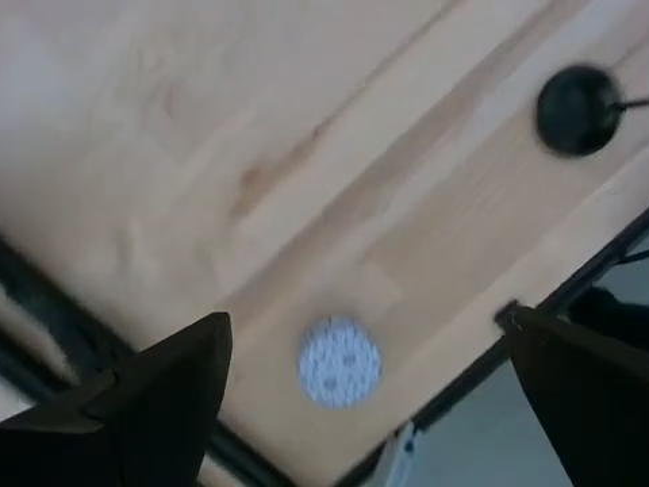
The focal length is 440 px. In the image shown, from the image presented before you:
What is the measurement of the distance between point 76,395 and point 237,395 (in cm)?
31.6

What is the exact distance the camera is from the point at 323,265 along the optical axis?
343 millimetres

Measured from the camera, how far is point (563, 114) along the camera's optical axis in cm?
32.4

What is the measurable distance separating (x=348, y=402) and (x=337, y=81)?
234mm

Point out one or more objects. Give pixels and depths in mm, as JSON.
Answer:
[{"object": "pale blue tin", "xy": [338, 364], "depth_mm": 325}]

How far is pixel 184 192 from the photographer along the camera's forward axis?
320mm

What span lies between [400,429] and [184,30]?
36.0 cm

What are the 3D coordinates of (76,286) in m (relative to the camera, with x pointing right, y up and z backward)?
(-0.188, -0.032, -0.329)

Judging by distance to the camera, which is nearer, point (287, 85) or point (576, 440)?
point (576, 440)

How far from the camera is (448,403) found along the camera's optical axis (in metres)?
0.38

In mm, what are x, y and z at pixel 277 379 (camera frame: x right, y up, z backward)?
(-39, -113, -362)

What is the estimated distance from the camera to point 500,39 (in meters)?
0.32

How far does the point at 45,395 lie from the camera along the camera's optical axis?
1.074 ft

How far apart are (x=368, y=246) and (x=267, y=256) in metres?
0.08

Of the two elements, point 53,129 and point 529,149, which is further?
point 529,149

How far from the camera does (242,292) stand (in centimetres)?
34.2

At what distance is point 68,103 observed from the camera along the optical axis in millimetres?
299

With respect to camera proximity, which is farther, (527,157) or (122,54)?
(527,157)
